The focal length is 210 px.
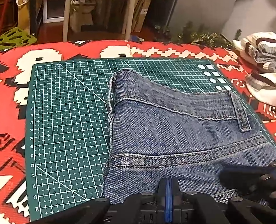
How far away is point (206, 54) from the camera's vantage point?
38.5 centimetres

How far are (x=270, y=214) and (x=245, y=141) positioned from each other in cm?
14.4

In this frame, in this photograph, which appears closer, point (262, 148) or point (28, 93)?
point (262, 148)

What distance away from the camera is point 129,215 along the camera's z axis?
78 mm

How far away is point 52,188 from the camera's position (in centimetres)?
15.6

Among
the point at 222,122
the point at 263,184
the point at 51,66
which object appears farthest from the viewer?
the point at 51,66

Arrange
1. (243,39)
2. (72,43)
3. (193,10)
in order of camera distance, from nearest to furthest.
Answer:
(72,43) → (243,39) → (193,10)

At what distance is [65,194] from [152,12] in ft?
5.331

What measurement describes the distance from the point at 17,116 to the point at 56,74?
0.260 feet

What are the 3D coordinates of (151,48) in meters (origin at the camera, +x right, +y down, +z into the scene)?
(0.022, -0.111, 0.354)

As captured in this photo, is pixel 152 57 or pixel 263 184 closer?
pixel 263 184

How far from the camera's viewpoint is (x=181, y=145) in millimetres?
171

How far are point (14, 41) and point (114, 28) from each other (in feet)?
2.275

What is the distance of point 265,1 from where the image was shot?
1.186 m

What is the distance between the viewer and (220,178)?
169 mm

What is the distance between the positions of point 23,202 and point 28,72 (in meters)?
0.181

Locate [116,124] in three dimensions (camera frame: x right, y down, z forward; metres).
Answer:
(-0.017, 0.010, 0.164)

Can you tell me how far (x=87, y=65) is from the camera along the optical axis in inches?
11.16

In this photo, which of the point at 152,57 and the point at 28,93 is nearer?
the point at 28,93

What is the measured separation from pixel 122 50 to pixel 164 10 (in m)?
1.266

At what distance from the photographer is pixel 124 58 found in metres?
0.311

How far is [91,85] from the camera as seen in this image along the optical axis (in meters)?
0.255

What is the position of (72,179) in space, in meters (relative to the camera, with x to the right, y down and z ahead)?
(-0.058, 0.055, 0.166)
